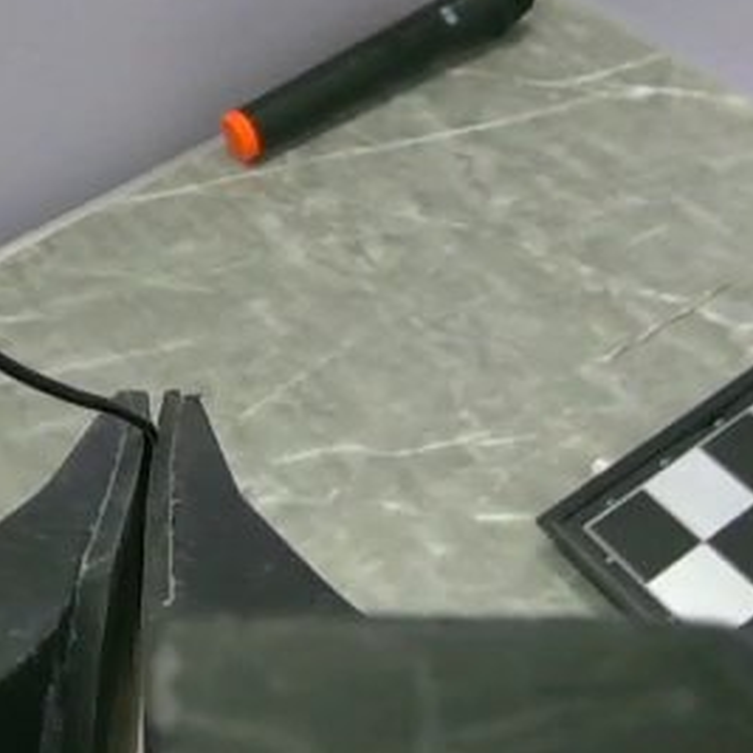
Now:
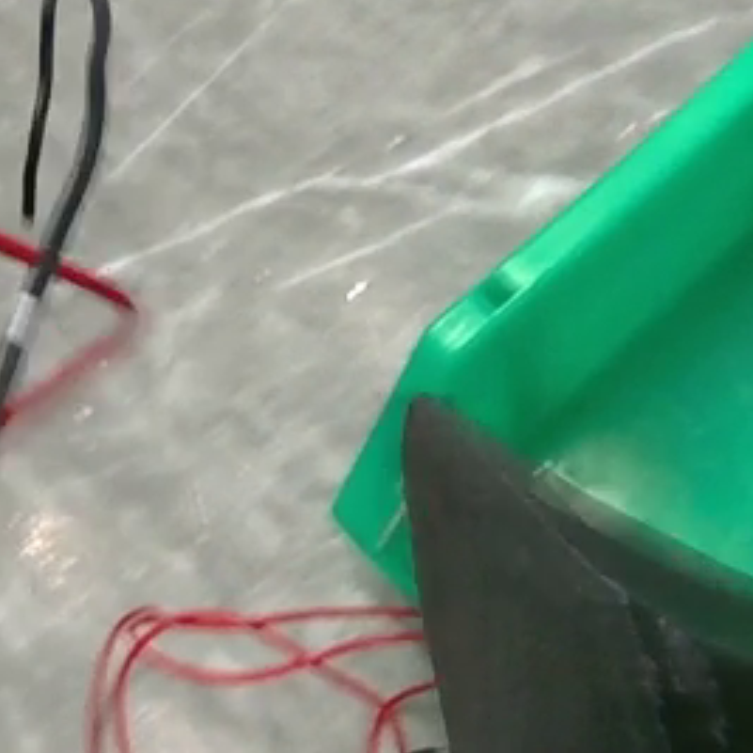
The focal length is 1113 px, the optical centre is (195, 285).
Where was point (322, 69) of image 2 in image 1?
hidden
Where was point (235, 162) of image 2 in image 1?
hidden
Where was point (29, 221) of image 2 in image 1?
hidden
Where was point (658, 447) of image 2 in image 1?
out of view
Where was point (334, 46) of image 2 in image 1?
hidden
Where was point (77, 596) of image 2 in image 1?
out of view
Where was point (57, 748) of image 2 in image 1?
out of view
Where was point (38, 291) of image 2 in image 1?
out of view
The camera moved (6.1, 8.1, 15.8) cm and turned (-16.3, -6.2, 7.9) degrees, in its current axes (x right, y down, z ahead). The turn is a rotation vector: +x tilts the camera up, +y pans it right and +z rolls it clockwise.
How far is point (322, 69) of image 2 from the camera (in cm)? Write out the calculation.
Match in image 1: hidden, so can't triangulate
Depth ≈ 36.0 cm
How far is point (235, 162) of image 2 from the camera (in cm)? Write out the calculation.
Match in image 1: hidden, so can't triangulate
Depth ≈ 35.5 cm
